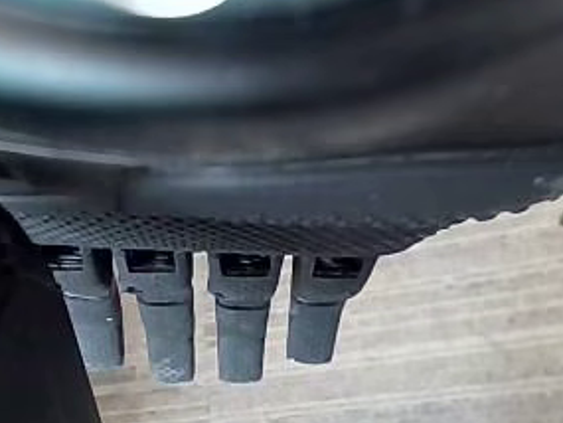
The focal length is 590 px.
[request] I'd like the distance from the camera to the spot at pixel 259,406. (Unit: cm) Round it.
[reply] about 61 centimetres
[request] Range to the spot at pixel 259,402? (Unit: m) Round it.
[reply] about 0.61 metres
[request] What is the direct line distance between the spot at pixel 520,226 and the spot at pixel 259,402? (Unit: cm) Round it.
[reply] about 31 centimetres
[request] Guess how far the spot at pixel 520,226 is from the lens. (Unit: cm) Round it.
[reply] about 59 centimetres
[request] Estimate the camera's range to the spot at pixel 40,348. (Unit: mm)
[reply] about 58 millimetres
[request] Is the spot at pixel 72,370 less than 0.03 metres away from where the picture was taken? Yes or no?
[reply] no
